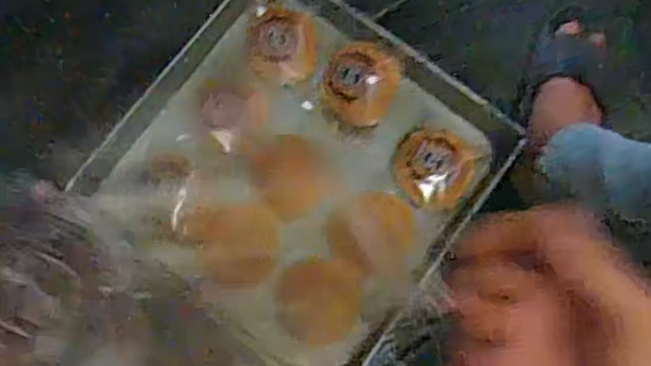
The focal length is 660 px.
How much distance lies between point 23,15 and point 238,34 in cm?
26.9

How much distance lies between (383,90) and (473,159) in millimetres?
152

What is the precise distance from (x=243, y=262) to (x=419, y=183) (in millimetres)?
250

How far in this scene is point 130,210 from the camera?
808 millimetres

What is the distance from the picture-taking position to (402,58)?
2.905ft

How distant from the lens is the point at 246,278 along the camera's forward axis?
2.751ft

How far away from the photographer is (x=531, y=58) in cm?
87.2

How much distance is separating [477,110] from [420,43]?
11.7 cm

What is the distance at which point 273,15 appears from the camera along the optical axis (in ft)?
2.884

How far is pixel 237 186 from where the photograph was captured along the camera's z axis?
2.813 feet

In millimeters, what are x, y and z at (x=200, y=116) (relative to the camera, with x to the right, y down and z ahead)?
(-166, -89, 863)

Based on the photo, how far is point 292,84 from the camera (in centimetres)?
88.2

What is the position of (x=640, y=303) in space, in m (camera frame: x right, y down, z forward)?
(0.137, 0.052, 0.294)

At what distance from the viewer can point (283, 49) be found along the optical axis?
2.893ft

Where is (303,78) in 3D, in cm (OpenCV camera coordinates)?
(-3.0, -14.1, 88.3)

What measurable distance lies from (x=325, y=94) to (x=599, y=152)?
14.01 inches

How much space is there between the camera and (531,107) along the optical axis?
0.867 m

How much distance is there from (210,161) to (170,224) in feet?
0.322
